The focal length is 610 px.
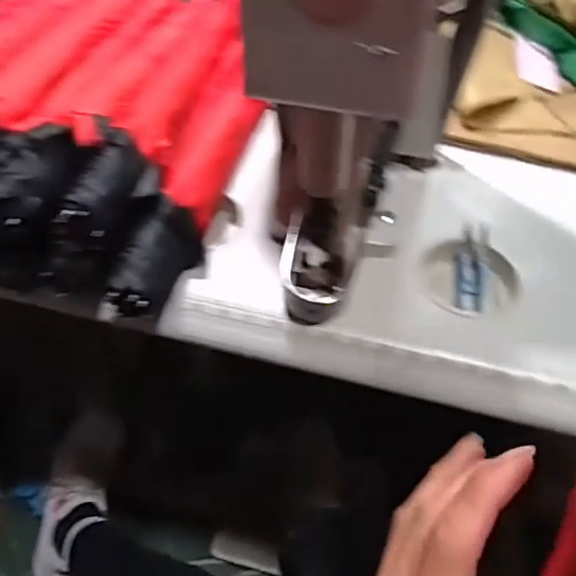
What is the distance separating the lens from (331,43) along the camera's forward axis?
35.8 cm

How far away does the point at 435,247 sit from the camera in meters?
0.624

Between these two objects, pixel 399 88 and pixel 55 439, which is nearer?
pixel 399 88

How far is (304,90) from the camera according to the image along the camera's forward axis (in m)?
0.384

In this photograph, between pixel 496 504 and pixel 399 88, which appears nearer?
pixel 496 504

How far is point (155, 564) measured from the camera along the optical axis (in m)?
0.718

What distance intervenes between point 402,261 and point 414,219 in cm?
5.4

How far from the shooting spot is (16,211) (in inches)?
19.60

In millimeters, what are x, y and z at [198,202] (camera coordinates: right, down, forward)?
(-88, -89, 605)

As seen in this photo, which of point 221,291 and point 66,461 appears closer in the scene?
point 221,291

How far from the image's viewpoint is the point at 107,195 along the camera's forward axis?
0.521 meters

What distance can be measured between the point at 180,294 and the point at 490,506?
15.74 inches

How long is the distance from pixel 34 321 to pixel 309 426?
53.5 centimetres

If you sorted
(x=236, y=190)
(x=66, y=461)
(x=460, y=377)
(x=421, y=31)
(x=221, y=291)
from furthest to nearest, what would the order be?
(x=66, y=461) → (x=236, y=190) → (x=221, y=291) → (x=460, y=377) → (x=421, y=31)

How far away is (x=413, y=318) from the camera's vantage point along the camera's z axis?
1.895 feet

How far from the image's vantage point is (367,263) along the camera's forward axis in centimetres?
60.4

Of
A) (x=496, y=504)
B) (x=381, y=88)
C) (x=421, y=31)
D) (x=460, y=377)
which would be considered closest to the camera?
(x=496, y=504)

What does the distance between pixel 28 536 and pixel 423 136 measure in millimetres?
974

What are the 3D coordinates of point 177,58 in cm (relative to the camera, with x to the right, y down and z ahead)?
(-13.1, -27.9, 70.7)

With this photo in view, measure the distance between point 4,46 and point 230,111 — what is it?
0.274 meters

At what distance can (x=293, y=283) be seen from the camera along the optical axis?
547mm

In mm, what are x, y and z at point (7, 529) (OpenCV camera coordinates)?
(-482, 410, 1133)

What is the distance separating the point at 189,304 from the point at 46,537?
638 mm
